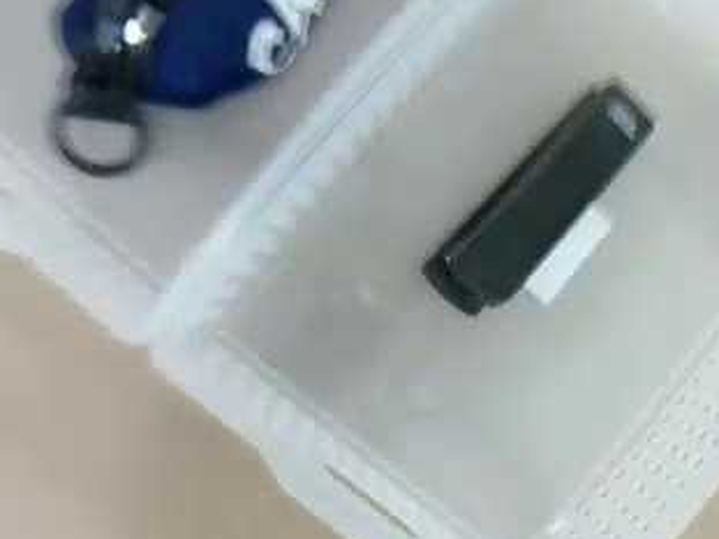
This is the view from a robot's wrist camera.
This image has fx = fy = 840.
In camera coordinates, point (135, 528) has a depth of 36.0cm.
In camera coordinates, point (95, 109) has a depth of 31.3cm.
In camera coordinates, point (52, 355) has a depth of 35.6cm.
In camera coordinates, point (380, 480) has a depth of 37.3cm.
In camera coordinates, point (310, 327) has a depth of 38.1cm.
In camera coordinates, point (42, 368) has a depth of 35.5cm.
